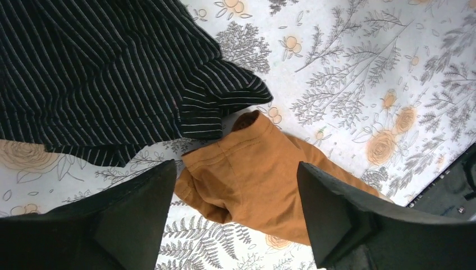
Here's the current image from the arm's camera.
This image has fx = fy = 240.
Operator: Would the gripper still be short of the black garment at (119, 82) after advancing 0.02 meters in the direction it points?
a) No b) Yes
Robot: b
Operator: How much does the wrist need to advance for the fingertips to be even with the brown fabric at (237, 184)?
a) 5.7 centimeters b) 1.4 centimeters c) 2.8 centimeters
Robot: b
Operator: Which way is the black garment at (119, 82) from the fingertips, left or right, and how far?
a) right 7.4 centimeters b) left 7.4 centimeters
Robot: b
